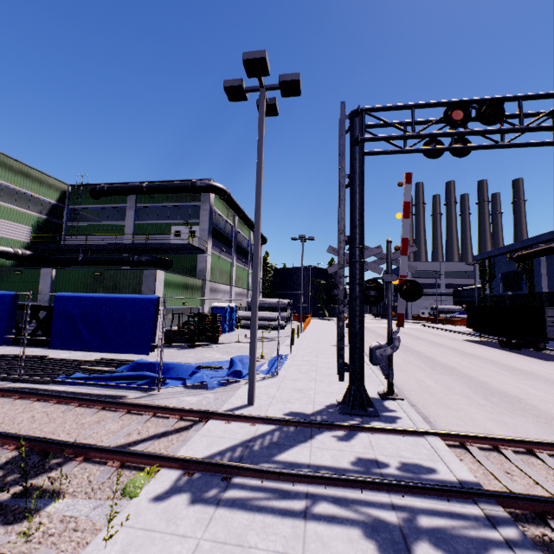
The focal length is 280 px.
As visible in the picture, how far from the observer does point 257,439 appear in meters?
5.93

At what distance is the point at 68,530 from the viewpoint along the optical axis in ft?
11.8

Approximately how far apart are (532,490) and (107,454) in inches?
295

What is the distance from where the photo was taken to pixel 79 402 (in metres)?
7.52

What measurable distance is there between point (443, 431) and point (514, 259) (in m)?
33.8

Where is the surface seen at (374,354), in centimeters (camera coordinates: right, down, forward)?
(314, 250, 892)

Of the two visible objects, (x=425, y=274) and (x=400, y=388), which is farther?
(x=425, y=274)

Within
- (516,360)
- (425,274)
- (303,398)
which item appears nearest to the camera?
(303,398)

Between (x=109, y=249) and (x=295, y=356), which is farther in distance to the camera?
(x=109, y=249)

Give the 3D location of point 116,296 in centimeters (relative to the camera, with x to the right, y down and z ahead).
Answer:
(-555, 67, 958)

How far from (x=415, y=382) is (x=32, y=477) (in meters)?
12.4

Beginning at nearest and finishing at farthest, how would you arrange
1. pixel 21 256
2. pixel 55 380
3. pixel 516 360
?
pixel 55 380
pixel 516 360
pixel 21 256

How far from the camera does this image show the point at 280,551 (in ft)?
10.7

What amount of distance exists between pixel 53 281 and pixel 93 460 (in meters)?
19.5

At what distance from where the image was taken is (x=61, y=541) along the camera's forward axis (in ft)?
11.1

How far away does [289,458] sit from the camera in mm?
5227

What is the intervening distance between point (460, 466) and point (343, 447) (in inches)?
83.0

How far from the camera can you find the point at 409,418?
7.28 meters

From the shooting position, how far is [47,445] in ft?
17.3

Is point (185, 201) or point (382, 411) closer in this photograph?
point (382, 411)

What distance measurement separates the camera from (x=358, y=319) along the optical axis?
25.7ft

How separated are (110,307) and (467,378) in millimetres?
15252

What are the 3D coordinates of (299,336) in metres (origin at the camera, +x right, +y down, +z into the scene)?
(2.11, 5.47, 25.53)
